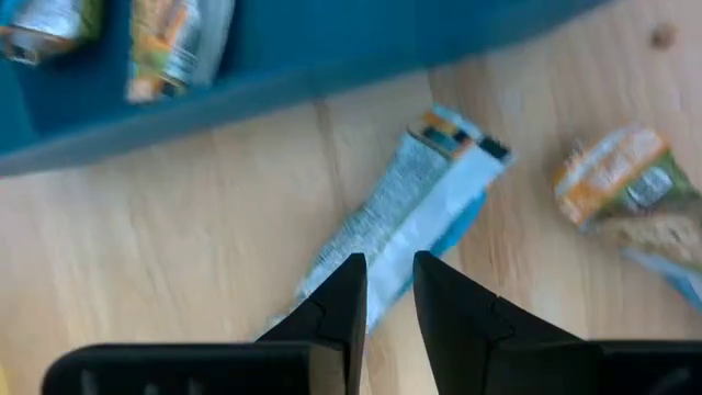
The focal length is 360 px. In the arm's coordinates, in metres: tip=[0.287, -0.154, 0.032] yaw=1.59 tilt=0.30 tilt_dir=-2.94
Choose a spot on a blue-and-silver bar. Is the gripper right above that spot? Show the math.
Blue-and-silver bar: at (408, 219)
Going straight down, the gripper lands at: (385, 252)
Error right in the image ≈ 0.007 m
Error up in the image ≈ 0.012 m
Image right, in the arm's axes = (cos(yaw), sin(yaw)) = (cos(1.59), sin(1.59)) = (-0.019, 1.000)
Image up, in the arm's axes = (-sin(yaw), cos(yaw)) = (-1.000, -0.019)
Move = error right × image right + error up × image up = 0.007 × (-0.019, 1.000) + 0.012 × (-1.000, -0.019) = (-0.012, 0.007) m
New position = tip + move = (0.287, -0.154) + (-0.012, 0.007) = (0.275, -0.147) m
Length of the move = √((-0.012)² + 0.007²) = 0.014 m
Lined up (within 0.02 m)? 0.014 < 0.02, so yes
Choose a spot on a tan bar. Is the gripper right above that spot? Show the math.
Tan bar: at (663, 236)
Going straight down, the gripper lands at: (385, 252)
Error right in the image ≈ 0.087 m
Error up in the image ≈ 0.007 m
Image right, in the arm's axes = (cos(yaw), sin(yaw)) = (cos(1.59), sin(1.59)) = (-0.019, 1.000)
Image up, in the arm's axes = (-sin(yaw), cos(yaw)) = (-1.000, -0.019)
Move = error right × image right + error up × image up = 0.087 × (-0.019, 1.000) + 0.007 × (-1.000, -0.019) = (-0.009, 0.087) m
New position = tip + move = (0.287, -0.154) + (-0.009, 0.087) = (0.278, -0.067) m
Length of the move = √((-0.009)² + 0.087²) = 0.087 m
Lined up (within 0.02 m)? 0.087 ≥ 0.02, so no
